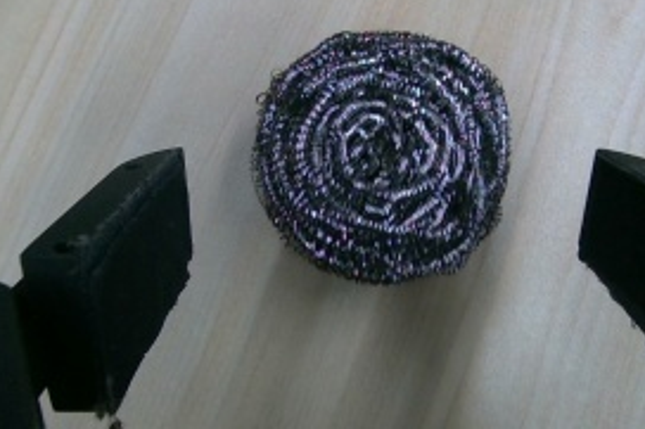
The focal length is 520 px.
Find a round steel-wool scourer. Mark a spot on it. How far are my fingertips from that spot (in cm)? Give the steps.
Where the fingertips would meet: pixel (385, 179), depth ~ 11.4 cm
Round steel-wool scourer: pixel (382, 152), depth ~ 10.4 cm
Forward = object depth - fingertip depth = 10.4 - 11.4 = -1.0 cm
Right of the fingertips ~ -0.1 cm
Down from the fingertips ~ -0.6 cm
Distance = sqrt(forward**2 + right**2 + down**2) = sqrt((-1.0)**2 + (-0.1)**2 + (-0.6)**2) = 1.2 cm
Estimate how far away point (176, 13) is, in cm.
15.3
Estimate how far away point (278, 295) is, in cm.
13.9
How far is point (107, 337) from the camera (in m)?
0.068
